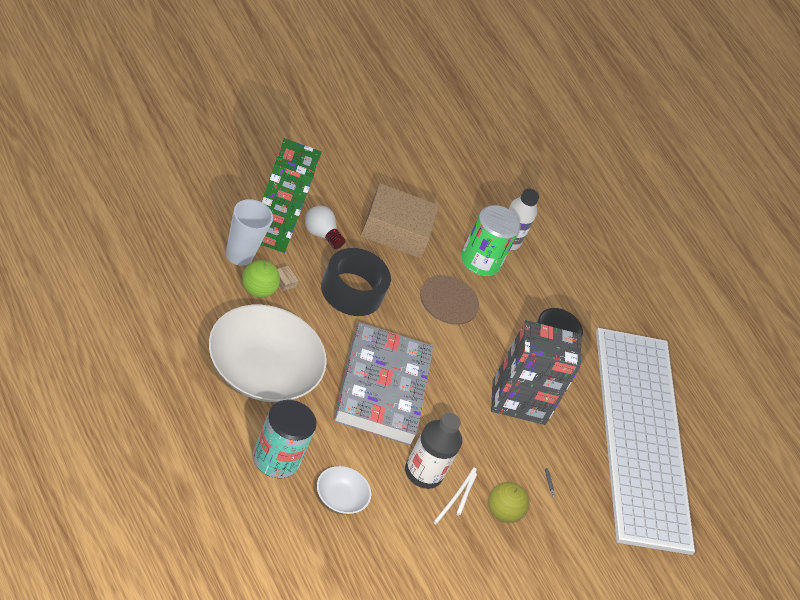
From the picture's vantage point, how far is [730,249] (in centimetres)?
343.8

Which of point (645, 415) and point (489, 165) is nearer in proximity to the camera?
point (645, 415)

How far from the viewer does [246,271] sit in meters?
2.998

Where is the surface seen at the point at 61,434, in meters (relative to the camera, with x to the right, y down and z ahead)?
(-0.504, 0.200, 2.743)

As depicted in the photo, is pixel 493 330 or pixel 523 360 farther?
pixel 493 330

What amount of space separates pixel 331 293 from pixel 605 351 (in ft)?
1.602

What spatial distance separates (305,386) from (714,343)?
795 millimetres

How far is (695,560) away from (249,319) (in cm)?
81.0

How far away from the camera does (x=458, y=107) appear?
3.469 meters

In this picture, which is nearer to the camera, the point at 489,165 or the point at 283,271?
the point at 283,271

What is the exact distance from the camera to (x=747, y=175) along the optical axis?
3589 millimetres

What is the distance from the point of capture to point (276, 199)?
9.901ft

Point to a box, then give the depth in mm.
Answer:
(288,191), 2999 mm

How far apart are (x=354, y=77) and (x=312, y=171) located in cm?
50.7

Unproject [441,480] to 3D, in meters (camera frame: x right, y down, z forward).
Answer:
(0.065, 0.282, 2.878)

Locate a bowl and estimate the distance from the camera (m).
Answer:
(343, 490), 2.824 m

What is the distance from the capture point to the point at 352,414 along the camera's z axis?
288.9cm

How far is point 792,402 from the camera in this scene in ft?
10.600

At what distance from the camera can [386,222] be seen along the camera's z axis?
10.325 feet
